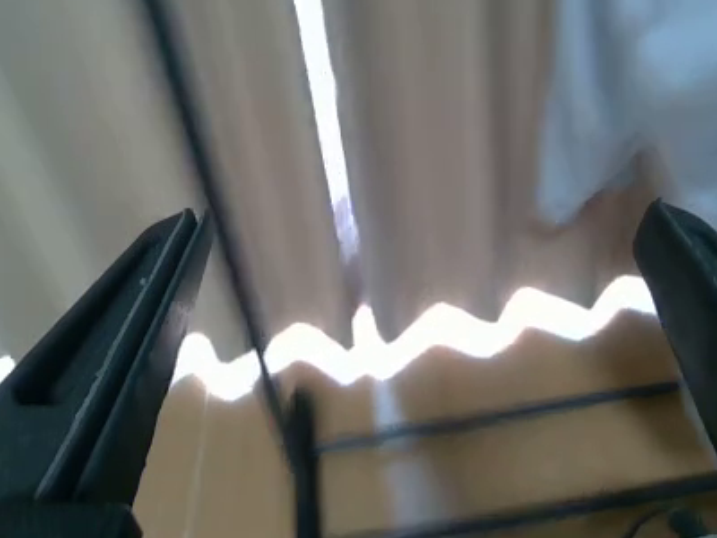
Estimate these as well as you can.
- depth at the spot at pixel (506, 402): 37.4 inches.
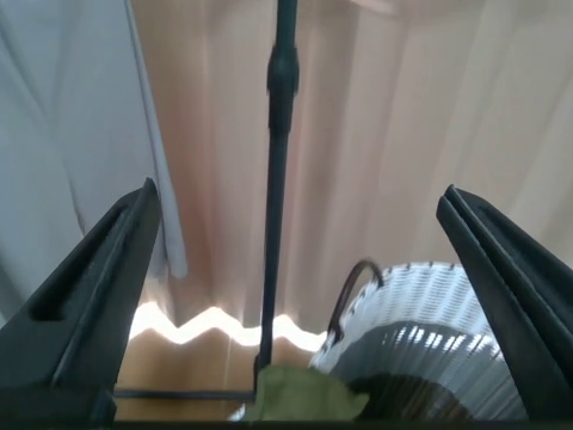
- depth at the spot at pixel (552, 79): 28.2 inches.
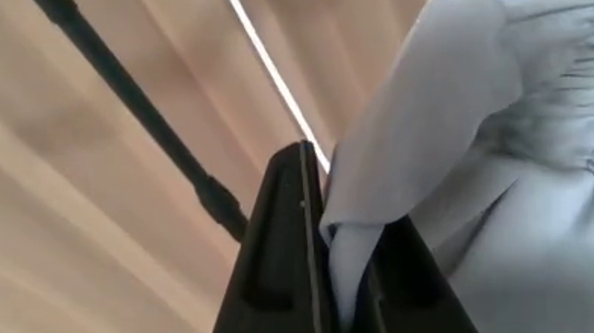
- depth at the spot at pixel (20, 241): 35.6 inches.
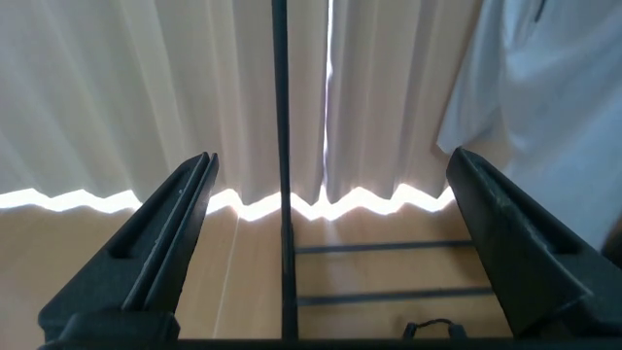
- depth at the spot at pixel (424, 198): 43.4 inches.
